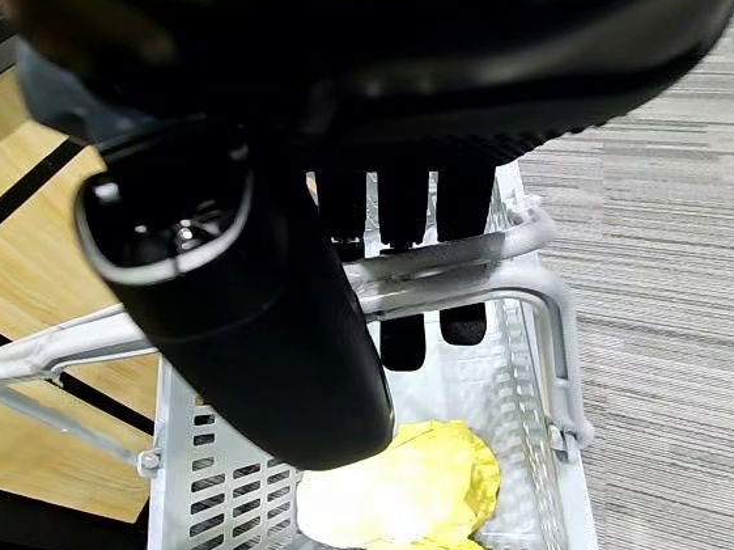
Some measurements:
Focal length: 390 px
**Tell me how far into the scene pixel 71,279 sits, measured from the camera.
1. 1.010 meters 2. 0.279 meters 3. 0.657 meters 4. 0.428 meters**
4

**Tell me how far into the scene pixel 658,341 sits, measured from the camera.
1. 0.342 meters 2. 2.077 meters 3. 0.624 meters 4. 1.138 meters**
3

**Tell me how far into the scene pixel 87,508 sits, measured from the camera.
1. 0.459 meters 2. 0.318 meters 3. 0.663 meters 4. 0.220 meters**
1

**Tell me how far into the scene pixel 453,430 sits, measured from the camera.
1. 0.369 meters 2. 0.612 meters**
1

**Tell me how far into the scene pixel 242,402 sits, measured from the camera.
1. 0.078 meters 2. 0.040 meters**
1

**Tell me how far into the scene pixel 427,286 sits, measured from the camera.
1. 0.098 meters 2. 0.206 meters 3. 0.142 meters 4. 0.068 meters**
1

